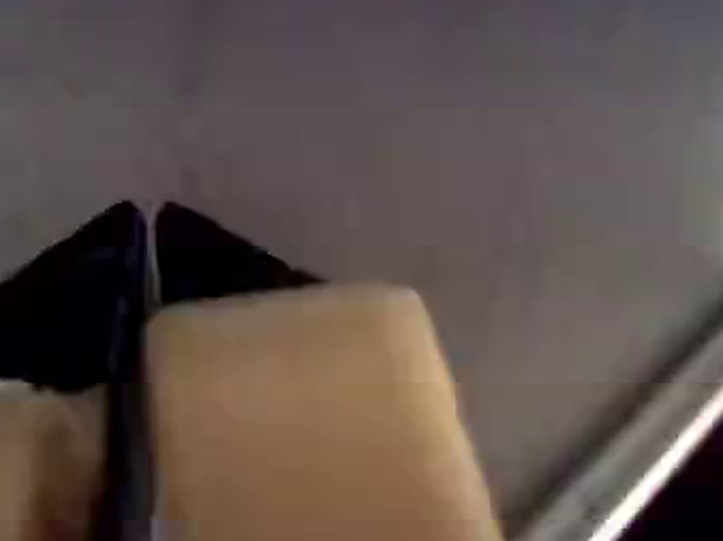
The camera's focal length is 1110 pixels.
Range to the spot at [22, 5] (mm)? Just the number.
211
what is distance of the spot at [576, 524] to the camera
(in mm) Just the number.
482
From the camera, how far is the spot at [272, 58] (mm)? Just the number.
257
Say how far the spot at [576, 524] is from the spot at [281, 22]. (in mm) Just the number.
306
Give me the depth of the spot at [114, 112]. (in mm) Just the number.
236
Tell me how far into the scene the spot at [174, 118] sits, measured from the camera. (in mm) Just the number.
247
